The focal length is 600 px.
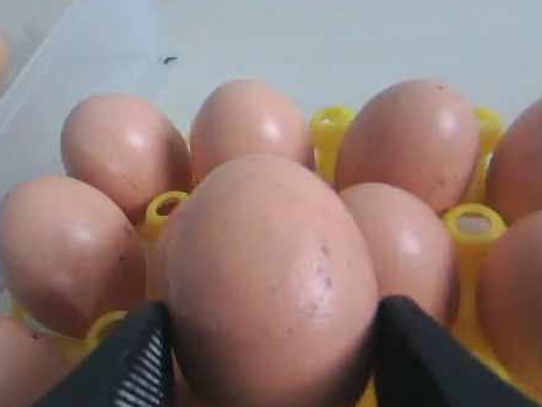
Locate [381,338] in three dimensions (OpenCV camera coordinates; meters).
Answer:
(0.020, 0.025, 0.112)

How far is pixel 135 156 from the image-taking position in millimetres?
203

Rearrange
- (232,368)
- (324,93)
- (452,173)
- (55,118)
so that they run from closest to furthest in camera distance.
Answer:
(232,368) → (452,173) → (55,118) → (324,93)

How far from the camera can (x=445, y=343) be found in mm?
97

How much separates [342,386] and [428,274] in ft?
0.163

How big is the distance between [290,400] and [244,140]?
100 millimetres

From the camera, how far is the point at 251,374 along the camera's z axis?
0.102 m

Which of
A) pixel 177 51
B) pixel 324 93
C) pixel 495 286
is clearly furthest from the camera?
pixel 177 51

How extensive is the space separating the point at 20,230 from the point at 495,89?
0.211 meters

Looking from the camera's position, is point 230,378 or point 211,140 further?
point 211,140

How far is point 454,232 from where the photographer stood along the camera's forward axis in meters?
0.171

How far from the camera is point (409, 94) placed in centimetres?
17.9

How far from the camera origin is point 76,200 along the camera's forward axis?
18.2 cm

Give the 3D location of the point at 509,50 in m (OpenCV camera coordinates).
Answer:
(0.116, -0.074, 0.291)

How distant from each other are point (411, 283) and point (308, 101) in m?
0.165

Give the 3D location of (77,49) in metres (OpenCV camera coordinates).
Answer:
(-0.090, -0.072, 0.276)

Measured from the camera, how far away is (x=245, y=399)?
4.08 inches

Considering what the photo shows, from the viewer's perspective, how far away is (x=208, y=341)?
0.341ft

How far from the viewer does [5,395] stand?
0.146 metres

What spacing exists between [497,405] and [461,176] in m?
0.107

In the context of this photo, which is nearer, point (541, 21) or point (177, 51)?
point (541, 21)

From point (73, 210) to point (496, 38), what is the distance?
8.87 inches
